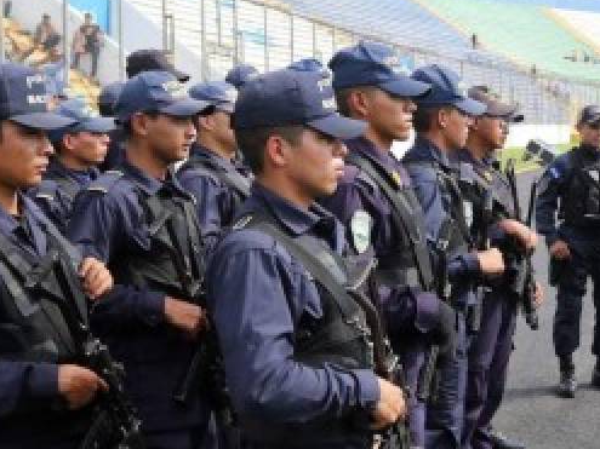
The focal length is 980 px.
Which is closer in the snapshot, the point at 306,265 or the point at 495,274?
the point at 306,265

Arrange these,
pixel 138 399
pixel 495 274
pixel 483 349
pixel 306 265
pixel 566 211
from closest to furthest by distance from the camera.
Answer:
pixel 306 265 → pixel 138 399 → pixel 495 274 → pixel 483 349 → pixel 566 211

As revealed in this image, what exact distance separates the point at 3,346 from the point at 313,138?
1057 mm

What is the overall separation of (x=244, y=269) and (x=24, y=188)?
93 centimetres

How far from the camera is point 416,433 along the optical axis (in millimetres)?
3623

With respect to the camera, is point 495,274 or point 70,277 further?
point 495,274

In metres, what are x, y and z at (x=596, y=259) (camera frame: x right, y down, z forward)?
(2.29, 0.27, 7.37)

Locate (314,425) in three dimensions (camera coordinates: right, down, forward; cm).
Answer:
(4, 54, 261)

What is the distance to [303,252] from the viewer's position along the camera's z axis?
8.62 ft

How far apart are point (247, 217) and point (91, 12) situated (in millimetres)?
11225

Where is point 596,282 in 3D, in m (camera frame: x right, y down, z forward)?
(2.30, 0.45, 7.41)

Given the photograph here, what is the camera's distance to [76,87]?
12891 millimetres

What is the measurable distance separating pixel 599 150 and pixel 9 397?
5675 millimetres

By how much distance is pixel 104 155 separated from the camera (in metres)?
5.45

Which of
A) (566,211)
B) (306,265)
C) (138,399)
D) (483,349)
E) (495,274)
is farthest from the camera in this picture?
(566,211)

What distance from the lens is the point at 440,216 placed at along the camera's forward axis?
4.39m

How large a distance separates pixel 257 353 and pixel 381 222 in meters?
1.36

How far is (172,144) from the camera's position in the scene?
3.99 metres

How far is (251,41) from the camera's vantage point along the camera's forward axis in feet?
59.9

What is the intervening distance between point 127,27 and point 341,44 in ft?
31.2

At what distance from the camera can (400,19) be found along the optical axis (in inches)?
1864

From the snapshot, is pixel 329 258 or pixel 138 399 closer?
pixel 329 258

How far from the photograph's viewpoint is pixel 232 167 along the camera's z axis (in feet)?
15.5
